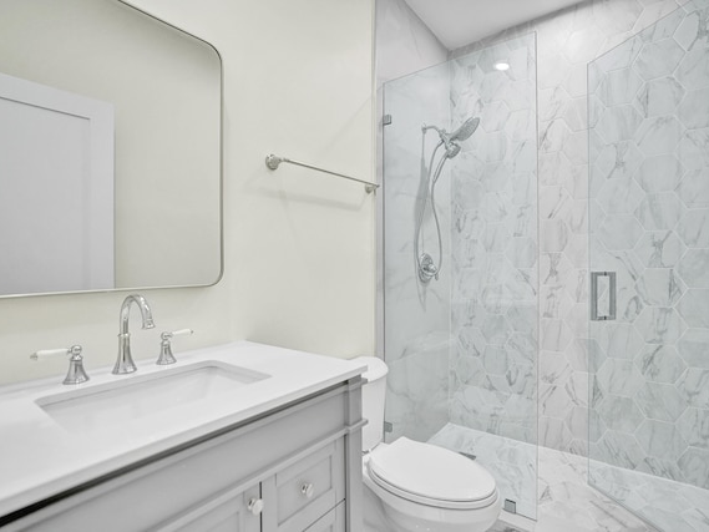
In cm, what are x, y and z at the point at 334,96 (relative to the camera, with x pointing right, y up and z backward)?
(-9, 74, -182)

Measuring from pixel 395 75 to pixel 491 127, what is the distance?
61 cm

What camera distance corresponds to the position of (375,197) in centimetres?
209

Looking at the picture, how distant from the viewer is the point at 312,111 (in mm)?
1687

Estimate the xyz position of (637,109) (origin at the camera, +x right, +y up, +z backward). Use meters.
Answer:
(1.20, 0.67, -1.72)

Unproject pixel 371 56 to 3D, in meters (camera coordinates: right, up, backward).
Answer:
(0.09, 1.05, -2.06)

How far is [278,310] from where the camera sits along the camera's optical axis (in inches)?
60.3

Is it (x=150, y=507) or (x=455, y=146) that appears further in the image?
(x=455, y=146)

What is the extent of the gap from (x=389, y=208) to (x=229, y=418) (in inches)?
61.8

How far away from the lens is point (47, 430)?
68cm

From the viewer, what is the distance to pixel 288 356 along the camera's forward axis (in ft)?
3.74

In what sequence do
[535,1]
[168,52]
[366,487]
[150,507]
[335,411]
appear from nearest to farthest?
1. [150,507]
2. [335,411]
3. [168,52]
4. [366,487]
5. [535,1]

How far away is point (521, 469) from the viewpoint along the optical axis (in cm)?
188

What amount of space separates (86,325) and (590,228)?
2.04 metres

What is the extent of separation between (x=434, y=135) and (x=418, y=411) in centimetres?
143

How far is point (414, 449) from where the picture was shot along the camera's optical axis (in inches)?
63.2

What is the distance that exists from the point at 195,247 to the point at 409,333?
1268 mm

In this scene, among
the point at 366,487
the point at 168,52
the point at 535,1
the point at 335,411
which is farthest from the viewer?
the point at 535,1

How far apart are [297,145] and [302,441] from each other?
1111 mm

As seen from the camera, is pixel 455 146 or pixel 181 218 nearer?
pixel 181 218

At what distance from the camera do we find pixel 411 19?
2364 mm

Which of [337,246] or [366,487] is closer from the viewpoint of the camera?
[366,487]

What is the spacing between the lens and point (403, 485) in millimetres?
1374
